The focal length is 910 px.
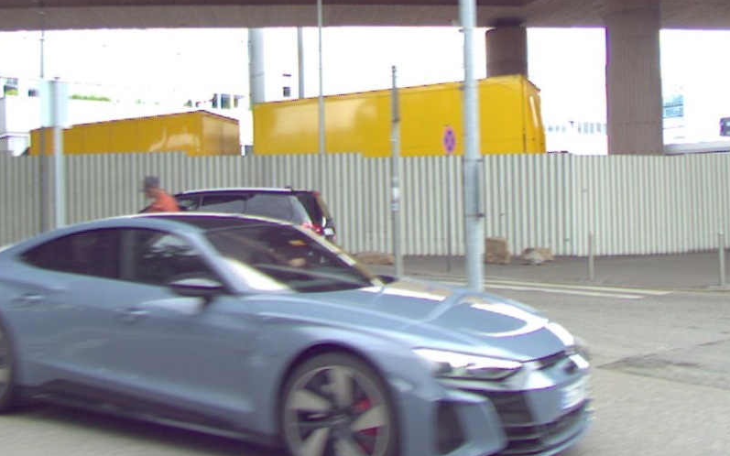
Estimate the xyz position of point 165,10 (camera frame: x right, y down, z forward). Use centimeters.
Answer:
(-894, -932, 3966)

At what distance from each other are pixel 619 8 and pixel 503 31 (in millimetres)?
8873

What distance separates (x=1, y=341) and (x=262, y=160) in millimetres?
17006

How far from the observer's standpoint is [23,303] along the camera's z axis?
6030 mm

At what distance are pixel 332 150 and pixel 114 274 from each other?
57.2ft

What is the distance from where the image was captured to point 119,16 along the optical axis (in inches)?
1596

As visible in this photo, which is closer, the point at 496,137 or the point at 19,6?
the point at 496,137

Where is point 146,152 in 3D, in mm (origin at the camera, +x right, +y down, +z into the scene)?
(-5636, -1860, 22909)

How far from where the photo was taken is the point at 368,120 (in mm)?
25595

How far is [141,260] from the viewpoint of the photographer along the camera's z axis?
5.85 meters

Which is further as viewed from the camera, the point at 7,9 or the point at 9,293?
the point at 7,9

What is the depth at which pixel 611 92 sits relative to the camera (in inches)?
1333

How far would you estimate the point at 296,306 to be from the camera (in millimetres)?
5038

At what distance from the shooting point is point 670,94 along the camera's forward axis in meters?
33.6

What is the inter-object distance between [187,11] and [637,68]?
19.2 metres

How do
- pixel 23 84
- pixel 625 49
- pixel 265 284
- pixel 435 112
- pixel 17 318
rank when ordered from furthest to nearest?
1. pixel 23 84
2. pixel 625 49
3. pixel 435 112
4. pixel 17 318
5. pixel 265 284

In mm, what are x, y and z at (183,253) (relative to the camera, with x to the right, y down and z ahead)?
(-1169, 151, 5750)

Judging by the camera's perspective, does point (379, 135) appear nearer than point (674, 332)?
No

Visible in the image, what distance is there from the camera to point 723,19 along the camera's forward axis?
4431 centimetres

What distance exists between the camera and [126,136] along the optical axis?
93.7 ft

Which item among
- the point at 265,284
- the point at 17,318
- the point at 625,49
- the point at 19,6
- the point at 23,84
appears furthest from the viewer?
the point at 23,84

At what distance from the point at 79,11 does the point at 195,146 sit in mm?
15855

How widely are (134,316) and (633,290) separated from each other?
1138 centimetres
